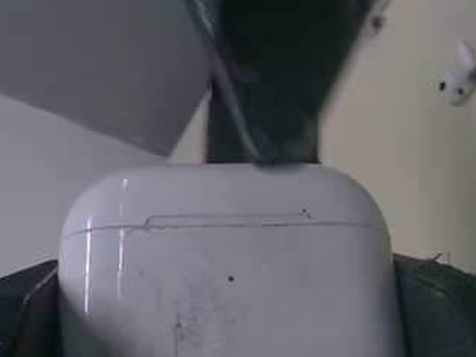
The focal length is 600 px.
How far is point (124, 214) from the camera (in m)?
0.088
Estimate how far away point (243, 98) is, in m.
0.084
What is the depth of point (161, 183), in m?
0.091
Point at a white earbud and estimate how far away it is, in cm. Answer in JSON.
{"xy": [460, 80], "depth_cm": 28.6}
